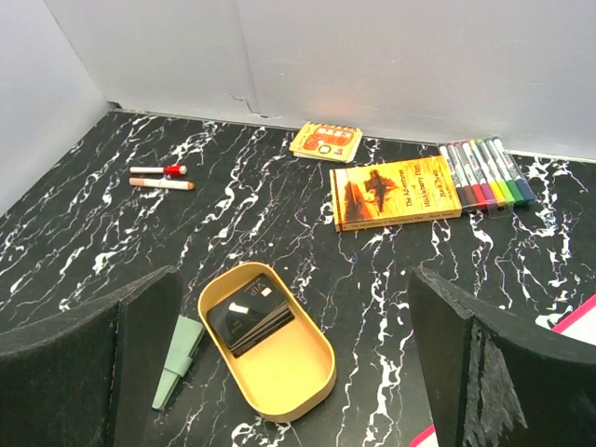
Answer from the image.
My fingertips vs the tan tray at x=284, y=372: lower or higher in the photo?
Higher

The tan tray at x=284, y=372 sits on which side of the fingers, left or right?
Left

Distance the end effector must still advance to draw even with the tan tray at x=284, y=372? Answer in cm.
Approx. 8.5 cm

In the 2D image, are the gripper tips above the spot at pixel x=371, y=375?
Yes

